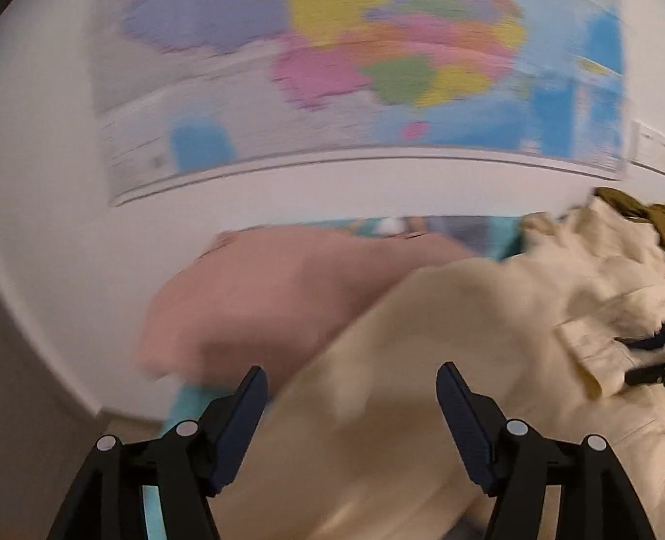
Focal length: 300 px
distance from camera to the point at 326,274?
[a] 33.8cm
[b] 19.7cm
Answer: a
distance from camera to the world map located at 350,56?
[a] 32.1cm
[b] 14.8cm
[c] 6.8cm
Answer: a
distance from camera to the pink garment located at 262,299?
[a] 62.1cm
[b] 17.2cm
[c] 32.7cm
Answer: c
distance from camera to the point at 150,89?
[a] 18.9cm
[b] 34.4cm
Answer: b
distance from camera to the point at 301,276?
[a] 34.5cm
[b] 10.4cm
[c] 19.0cm
Answer: a
distance from camera to the point at 196,253?
[a] 23.2cm
[b] 5.0cm
[c] 49.7cm
[d] 10.8cm
Answer: c
